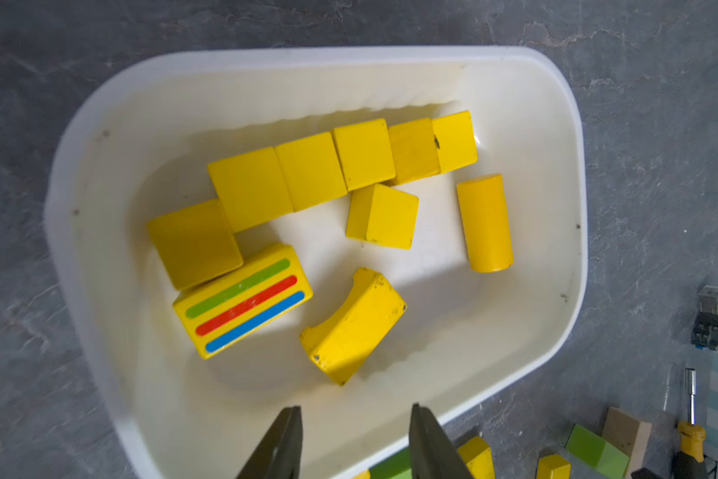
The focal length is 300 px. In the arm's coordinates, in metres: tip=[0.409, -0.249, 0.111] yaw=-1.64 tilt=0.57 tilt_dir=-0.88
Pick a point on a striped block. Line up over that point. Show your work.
Striped block: pixel (229, 307)
Where the gripper would land: (287, 334)
Gap right in the picture ≈ -0.033 m
Gap up in the picture ≈ 0.027 m
Picture right, in the arm's axes = (cos(yaw), sin(yaw)) = (cos(-1.64), sin(-1.64)) = (-0.069, -0.998)
Picture up, in the arm's axes = (-sin(yaw), cos(yaw)) = (0.998, -0.069)
Move = gap right × picture right + gap up × picture up = -0.033 × (-0.069, -0.998) + 0.027 × (0.998, -0.069) = (0.029, 0.031) m
Goal = tip + move = (0.409, -0.249) + (0.029, 0.031) = (0.438, -0.218) m
Length of the move = √(0.029² + 0.031²) = 0.042 m
Already lined up (within 0.02 m)? 0.042 ≥ 0.02, so no
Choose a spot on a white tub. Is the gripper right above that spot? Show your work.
White tub: pixel (188, 109)
Where the gripper would land: (287, 334)
Gap right in the picture ≈ -0.045 m
Gap up in the picture ≈ 0.101 m
Picture right, in the arm's axes = (cos(yaw), sin(yaw)) = (cos(-1.64), sin(-1.64)) = (-0.069, -0.998)
Picture up, in the arm's axes = (-sin(yaw), cos(yaw)) = (0.998, -0.069)
Move = gap right × picture right + gap up × picture up = -0.045 × (-0.069, -0.998) + 0.101 × (0.998, -0.069) = (0.104, 0.038) m
Goal = tip + move = (0.409, -0.249) + (0.104, 0.038) = (0.513, -0.211) m
Length of the move = √(0.104² + 0.038²) = 0.111 m
Lined up (within 0.02 m)? 0.111 ≥ 0.02, so no
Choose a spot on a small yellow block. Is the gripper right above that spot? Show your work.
Small yellow block: pixel (338, 344)
Where the gripper would land: (287, 334)
Gap right in the picture ≈ 0.021 m
Gap up in the picture ≈ 0.001 m
Picture right, in the arm's axes = (cos(yaw), sin(yaw)) = (cos(-1.64), sin(-1.64)) = (-0.069, -0.998)
Picture up, in the arm's axes = (-sin(yaw), cos(yaw)) = (0.998, -0.069)
Move = gap right × picture right + gap up × picture up = 0.021 × (-0.069, -0.998) + 0.001 × (0.998, -0.069) = (0.000, -0.021) m
Goal = tip + move = (0.409, -0.249) + (0.000, -0.021) = (0.409, -0.270) m
Length of the move = √(0.000² + (-0.021)²) = 0.021 m
Lined up (within 0.02 m)? 0.021 ≥ 0.02, so no
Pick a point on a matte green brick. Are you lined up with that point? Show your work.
Matte green brick: pixel (589, 447)
Where the gripper would land: (287, 334)
Gap right in the picture ≈ 0.295 m
Gap up in the picture ≈ -0.146 m
Picture right, in the arm's axes = (cos(yaw), sin(yaw)) = (cos(-1.64), sin(-1.64)) = (-0.069, -0.998)
Picture up, in the arm's axes = (-sin(yaw), cos(yaw)) = (0.998, -0.069)
Move = gap right × picture right + gap up × picture up = 0.295 × (-0.069, -0.998) + (-0.146) × (0.998, -0.069) = (-0.166, -0.284) m
Goal = tip + move = (0.409, -0.249) + (-0.166, -0.284) = (0.243, -0.533) m
Length of the move = √((-0.166)² + (-0.284)²) = 0.329 m
Lined up (within 0.02 m)? 0.329 ≥ 0.02, so no
